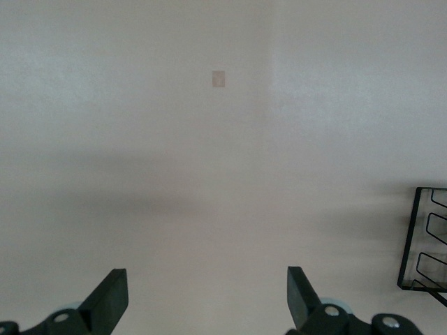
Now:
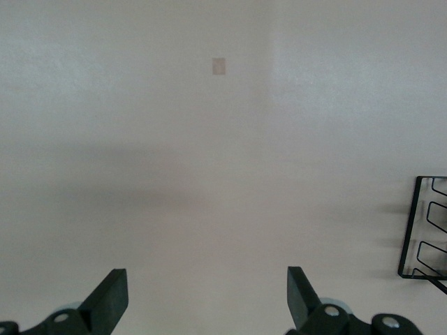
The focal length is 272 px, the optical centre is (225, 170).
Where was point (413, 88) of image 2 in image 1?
[410, 101]
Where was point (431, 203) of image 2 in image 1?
[430, 214]
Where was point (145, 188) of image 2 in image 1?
[145, 199]
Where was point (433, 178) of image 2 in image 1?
[432, 189]
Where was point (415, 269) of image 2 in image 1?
[414, 281]
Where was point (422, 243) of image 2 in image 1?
[421, 254]
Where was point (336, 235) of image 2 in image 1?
[336, 246]
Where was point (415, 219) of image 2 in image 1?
[415, 230]
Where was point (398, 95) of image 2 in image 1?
[395, 108]
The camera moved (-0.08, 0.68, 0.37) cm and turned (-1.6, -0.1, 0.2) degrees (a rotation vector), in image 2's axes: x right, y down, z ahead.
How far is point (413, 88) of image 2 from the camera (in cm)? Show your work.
In image 1: (410, 101)
Lens distortion: small
Corrected for the turn = (410, 101) rotated by (1.6, 0.1, -0.2) degrees = (412, 92)
Shift in y = 92 - 88 = 4 px, too small to triangulate
Depth ≈ 50.9 cm
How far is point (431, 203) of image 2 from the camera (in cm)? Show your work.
In image 1: (430, 214)
Lens distortion: small
Corrected for the turn = (430, 214) rotated by (1.6, 0.1, -0.2) degrees = (430, 206)
Shift in y = 206 - 203 = 3 px, too small to triangulate
Depth ≈ 55.6 cm
